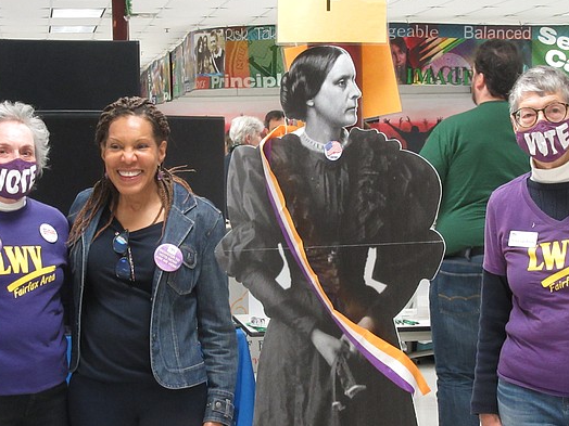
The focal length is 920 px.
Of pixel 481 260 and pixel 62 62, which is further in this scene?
pixel 62 62

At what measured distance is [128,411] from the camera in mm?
2255

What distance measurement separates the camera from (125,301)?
2261 mm

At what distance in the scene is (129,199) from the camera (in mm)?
2344

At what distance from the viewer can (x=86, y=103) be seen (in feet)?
12.0

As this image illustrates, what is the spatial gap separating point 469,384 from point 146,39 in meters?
12.2

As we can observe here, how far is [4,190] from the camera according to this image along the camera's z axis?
7.67 ft

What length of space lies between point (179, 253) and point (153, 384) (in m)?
0.33

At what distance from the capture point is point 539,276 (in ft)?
6.91

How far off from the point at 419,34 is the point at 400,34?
9.4 inches

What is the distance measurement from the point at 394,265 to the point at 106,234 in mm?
761

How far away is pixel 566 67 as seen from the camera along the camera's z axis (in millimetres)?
10701

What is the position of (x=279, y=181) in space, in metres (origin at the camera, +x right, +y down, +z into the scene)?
(-0.01, -0.08, 2.44)

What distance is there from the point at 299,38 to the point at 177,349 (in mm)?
864

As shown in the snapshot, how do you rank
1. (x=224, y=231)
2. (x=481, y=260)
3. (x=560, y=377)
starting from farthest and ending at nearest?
(x=481, y=260), (x=224, y=231), (x=560, y=377)

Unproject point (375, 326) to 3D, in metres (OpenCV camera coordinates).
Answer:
(0.24, 0.31, 2.47)

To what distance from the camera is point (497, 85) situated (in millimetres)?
3155

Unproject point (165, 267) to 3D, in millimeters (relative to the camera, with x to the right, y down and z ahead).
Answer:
(-291, 133, 2249)

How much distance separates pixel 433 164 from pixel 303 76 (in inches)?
35.2

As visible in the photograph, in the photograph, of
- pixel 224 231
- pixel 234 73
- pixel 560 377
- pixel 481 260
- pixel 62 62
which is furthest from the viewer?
pixel 234 73

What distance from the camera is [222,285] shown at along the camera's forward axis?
240 centimetres

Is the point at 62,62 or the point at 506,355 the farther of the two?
the point at 62,62

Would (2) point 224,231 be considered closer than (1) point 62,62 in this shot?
Yes
